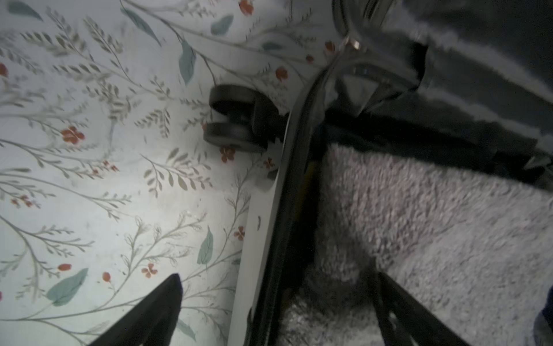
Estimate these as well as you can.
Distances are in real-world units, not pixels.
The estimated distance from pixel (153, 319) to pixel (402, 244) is 12 cm.
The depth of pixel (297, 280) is 10 cm.
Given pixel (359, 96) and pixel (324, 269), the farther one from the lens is pixel (359, 96).
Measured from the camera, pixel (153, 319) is 7 cm away.
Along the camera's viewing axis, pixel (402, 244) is 10 cm out.
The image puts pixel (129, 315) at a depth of 7 cm.
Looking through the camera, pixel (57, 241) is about 16 cm away.
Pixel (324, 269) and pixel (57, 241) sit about 21 cm from each other.
